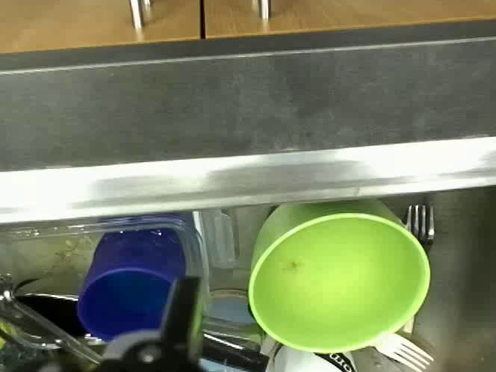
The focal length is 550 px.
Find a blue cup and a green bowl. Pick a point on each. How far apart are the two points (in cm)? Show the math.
Blue cup: at (136, 269), depth ≈ 38.6 cm
Green bowl: at (338, 284), depth ≈ 49.7 cm
Difference across the image ≈ 16.2 cm
Depth difference = 49.7 - 38.6 = 11.1 cm
Distance = √(difference across the image² + depth difference²) = √(16.2² + 11.1²) = 19.6 cm
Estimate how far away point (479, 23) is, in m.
0.30
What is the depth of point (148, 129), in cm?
30.7
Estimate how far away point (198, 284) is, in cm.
15.0
